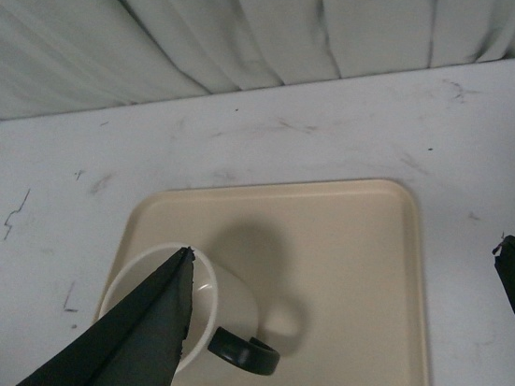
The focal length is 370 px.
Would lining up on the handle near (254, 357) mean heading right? No
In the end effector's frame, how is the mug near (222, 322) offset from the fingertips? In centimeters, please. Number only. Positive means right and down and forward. -6.0, 14.7, 8.8
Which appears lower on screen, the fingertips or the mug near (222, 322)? The mug near (222, 322)
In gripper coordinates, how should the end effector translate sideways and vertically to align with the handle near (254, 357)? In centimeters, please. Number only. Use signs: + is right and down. -3.7, 15.9
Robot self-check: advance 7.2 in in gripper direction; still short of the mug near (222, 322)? No
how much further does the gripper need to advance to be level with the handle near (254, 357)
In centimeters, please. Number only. 7.0
